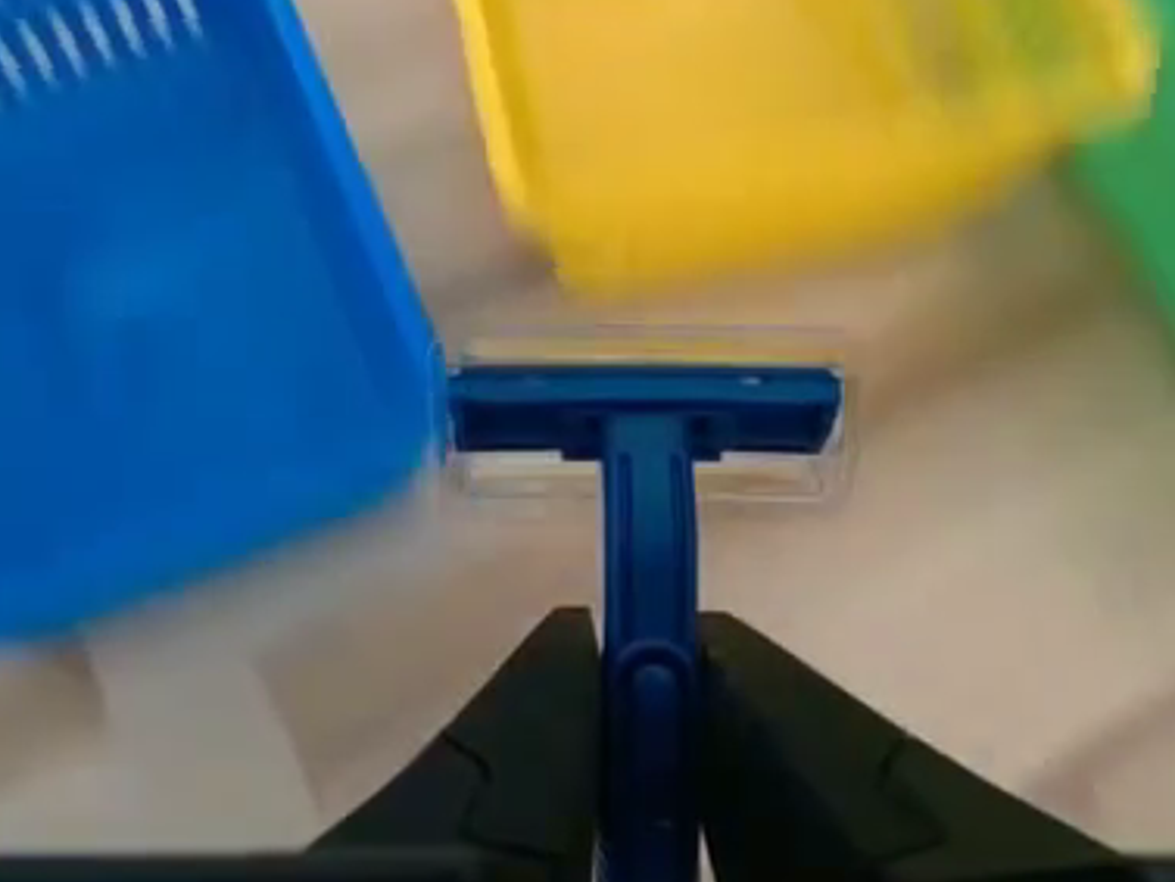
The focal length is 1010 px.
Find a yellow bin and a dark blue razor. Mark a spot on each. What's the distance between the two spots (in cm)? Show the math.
Yellow bin: pixel (777, 88), depth ≈ 23.6 cm
Dark blue razor: pixel (646, 419), depth ≈ 10.4 cm
Difference across the image ≈ 9.7 cm
Depth difference = 23.6 - 10.4 = 13.2 cm
Distance = sqrt(difference across the image^2 + depth difference^2) = sqrt(9.7^2 + 13.2^2) = 16.4 cm
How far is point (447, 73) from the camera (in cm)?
24.2
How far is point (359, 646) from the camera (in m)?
0.203
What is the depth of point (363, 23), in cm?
24.6
